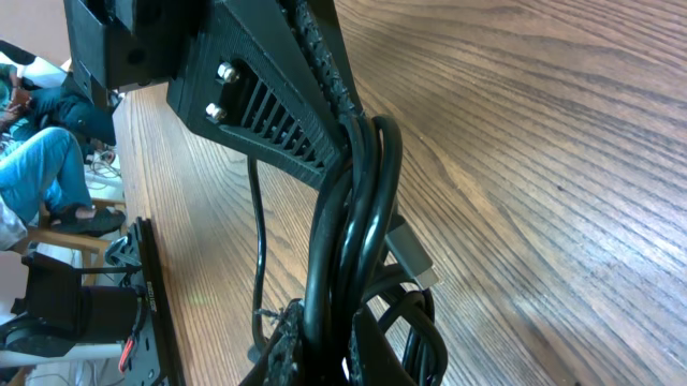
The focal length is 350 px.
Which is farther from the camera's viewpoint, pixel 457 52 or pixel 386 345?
pixel 457 52

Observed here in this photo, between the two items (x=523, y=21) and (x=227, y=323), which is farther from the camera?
(x=227, y=323)

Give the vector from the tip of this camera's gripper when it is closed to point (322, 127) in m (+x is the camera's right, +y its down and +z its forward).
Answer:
(-0.006, -0.057, 0.024)

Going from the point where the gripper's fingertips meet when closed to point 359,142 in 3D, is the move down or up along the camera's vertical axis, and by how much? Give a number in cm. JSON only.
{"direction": "up", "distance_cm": 5.0}

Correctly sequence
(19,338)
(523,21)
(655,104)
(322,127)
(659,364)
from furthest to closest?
(19,338), (523,21), (655,104), (659,364), (322,127)

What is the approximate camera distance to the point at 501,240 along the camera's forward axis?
0.231m

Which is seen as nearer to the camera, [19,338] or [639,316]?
[639,316]

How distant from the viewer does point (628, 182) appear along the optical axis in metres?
0.199

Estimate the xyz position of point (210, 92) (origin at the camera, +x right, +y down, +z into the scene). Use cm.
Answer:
(-4.8, -3.7, 12.9)

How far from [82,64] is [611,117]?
0.273m

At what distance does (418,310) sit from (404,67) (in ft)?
0.789

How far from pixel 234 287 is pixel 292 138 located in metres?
0.292

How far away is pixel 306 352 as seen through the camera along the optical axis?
65mm

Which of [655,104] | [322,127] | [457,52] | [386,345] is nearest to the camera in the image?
[386,345]

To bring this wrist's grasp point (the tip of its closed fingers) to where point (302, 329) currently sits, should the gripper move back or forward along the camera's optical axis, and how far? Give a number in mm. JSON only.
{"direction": "back", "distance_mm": 18}

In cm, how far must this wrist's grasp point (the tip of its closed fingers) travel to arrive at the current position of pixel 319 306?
1.6

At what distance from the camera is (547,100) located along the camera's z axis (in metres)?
0.237

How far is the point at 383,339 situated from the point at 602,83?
240mm

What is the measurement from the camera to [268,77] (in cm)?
11.4

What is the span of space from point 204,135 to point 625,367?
0.778 feet

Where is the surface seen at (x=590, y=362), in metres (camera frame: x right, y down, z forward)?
(0.136, 0.093, 0.187)

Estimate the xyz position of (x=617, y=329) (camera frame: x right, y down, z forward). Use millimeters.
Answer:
(148, 74, 184)

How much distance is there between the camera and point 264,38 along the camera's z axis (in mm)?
108

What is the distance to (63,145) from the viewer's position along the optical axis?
1.699 m

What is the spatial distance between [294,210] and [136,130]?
0.506 m

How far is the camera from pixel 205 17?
10.9cm

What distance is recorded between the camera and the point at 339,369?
8.2 centimetres
